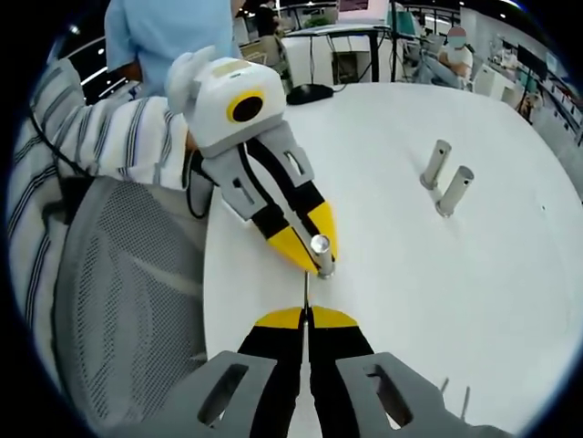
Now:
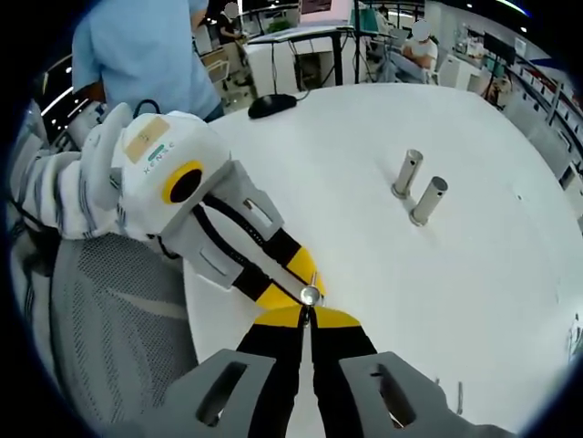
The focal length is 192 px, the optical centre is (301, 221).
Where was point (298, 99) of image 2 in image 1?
[335, 91]
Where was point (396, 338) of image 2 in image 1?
[411, 326]
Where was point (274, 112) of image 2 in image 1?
[311, 101]
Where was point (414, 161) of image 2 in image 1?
[443, 149]
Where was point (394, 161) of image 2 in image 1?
[424, 154]
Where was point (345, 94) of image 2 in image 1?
[381, 90]
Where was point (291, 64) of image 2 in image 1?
[328, 61]
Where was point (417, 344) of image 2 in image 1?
[431, 336]
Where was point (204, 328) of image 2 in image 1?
[217, 293]
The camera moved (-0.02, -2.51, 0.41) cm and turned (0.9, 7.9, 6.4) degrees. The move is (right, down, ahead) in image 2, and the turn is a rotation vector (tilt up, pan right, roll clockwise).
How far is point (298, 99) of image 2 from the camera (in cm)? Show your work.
Same point in image 1: (335, 91)
Lens distortion: too large to triangulate
Depth: about 38.6 cm
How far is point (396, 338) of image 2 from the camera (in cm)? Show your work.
Same point in image 1: (411, 326)
Lens distortion: too large to triangulate
Depth: about 14.0 cm
